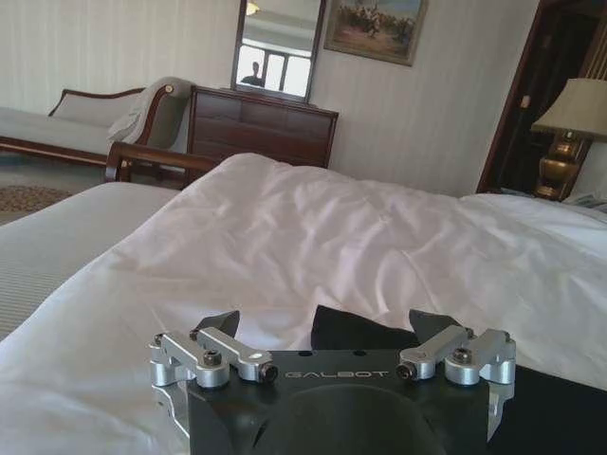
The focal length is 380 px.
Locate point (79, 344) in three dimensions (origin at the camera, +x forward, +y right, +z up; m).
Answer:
(0.286, -0.174, -0.086)

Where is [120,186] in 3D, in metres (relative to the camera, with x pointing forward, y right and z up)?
(1.438, -0.712, 0.180)

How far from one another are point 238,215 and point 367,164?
9.794ft

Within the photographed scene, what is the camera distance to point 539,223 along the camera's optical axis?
1295 millimetres

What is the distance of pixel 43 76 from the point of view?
125.07 inches

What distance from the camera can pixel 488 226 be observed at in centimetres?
113.8

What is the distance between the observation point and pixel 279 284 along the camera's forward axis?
52.9 cm

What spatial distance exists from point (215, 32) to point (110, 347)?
341.7cm

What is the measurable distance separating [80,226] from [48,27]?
3.049 meters

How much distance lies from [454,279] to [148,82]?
3.359 meters

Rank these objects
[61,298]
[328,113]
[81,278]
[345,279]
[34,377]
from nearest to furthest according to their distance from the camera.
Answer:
[34,377] → [61,298] → [81,278] → [345,279] → [328,113]

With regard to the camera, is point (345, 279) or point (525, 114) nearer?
point (345, 279)

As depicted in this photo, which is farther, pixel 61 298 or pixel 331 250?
pixel 331 250

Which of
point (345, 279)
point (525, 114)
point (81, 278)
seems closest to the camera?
point (81, 278)

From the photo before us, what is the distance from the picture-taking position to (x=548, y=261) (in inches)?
34.31

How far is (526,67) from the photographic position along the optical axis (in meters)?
3.230

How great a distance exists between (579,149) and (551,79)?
116.4 centimetres

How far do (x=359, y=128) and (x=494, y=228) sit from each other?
2.544 meters

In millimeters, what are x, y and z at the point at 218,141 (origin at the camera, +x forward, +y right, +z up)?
(2973, -689, 725)

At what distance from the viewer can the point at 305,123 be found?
9.703ft

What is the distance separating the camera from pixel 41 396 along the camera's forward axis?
0.769 feet

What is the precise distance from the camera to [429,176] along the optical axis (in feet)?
11.907

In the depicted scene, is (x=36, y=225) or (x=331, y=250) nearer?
(x=331, y=250)
